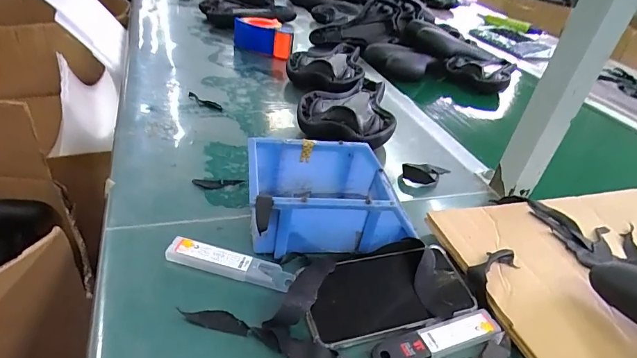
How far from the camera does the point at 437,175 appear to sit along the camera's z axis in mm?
602

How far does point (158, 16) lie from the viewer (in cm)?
115.9

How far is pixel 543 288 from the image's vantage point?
1.355ft

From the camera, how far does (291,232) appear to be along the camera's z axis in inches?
15.95

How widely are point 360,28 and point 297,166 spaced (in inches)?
27.94

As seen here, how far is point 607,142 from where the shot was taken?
1.041 meters

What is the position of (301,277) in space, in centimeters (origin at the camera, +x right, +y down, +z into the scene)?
(-1.6, 9.2, 37.7)

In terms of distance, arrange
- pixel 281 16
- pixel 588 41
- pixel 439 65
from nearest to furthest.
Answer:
pixel 588 41 < pixel 439 65 < pixel 281 16

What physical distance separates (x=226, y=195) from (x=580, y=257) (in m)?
0.418

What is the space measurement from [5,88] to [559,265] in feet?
3.719

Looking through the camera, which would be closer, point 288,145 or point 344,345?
point 344,345

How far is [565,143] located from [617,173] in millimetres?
166

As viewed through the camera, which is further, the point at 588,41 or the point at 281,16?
the point at 281,16

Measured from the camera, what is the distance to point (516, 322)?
372mm

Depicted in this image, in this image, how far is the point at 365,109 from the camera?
0.665 metres

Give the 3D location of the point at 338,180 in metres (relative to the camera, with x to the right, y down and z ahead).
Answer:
(0.025, 0.001, 0.503)

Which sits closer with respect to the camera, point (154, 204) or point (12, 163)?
point (154, 204)

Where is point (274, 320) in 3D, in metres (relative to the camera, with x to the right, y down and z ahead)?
(-0.037, 0.120, 0.342)

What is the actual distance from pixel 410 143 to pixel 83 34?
2.018 ft

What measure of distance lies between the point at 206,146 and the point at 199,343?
31.5 cm

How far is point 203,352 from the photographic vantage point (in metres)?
0.325

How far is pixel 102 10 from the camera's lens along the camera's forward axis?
934 millimetres

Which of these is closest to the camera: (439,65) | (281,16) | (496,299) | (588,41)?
(496,299)
